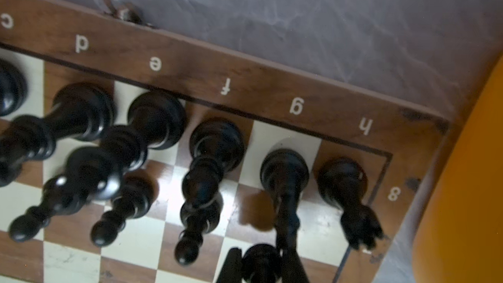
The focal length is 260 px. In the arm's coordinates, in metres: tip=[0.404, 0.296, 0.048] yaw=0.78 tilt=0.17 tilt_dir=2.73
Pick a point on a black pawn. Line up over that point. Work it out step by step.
Black pawn: pixel (263, 282)
Going straight down, the gripper lands at: (258, 260)
Error right in the picture ≈ 0.002 m
Error up in the picture ≈ 0.004 m
Picture right, in the arm's axes = (cos(yaw), sin(yaw)) = (cos(0.78), sin(0.78)) = (0.711, 0.703)
Picture up, in the arm's axes = (-sin(yaw), cos(yaw)) = (-0.703, 0.711)
Move = error right × picture right + error up × picture up = 0.002 × (0.711, 0.703) + 0.004 × (-0.703, 0.711) = (-0.001, 0.004) m
Goal = tip + move = (0.404, 0.296) + (-0.001, 0.004) = (0.403, 0.300) m
Length of the move = √((-0.001)² + 0.004²) = 0.004 m
Lined up before the move (within 0.02 m)? 0.004 < 0.02, so yes
